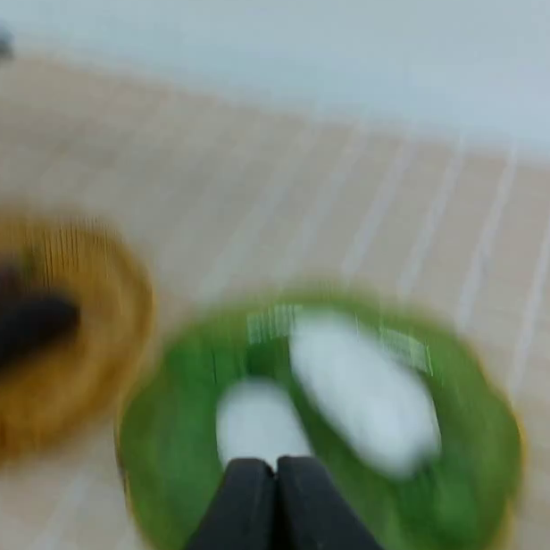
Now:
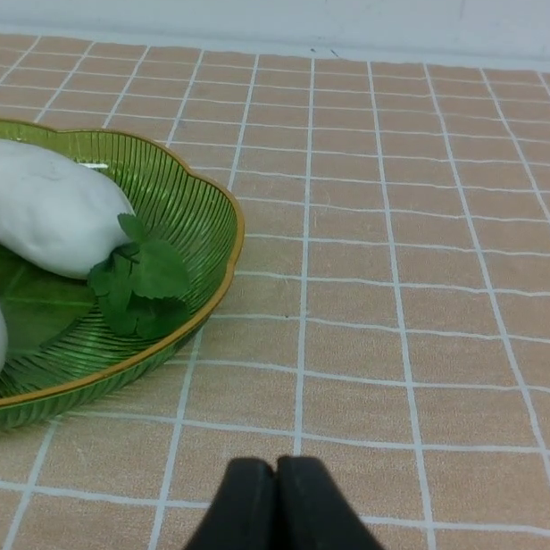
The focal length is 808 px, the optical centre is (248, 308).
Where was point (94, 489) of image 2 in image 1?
out of view
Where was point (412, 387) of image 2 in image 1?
out of view
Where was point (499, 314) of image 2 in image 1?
out of view
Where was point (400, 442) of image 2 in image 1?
out of view
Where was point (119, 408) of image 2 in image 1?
out of view
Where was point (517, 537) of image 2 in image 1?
out of view
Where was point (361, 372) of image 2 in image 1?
out of view
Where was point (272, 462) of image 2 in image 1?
on the gripper
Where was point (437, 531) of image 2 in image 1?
out of view
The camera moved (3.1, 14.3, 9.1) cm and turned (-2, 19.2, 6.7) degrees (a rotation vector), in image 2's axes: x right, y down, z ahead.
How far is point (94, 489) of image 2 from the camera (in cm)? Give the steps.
Same point in image 1: out of view, so can't triangulate
Estimated depth ≈ 29.9 cm
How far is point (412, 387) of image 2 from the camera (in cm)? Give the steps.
Same point in image 1: out of view, so can't triangulate
Estimated depth ≈ 35.6 cm
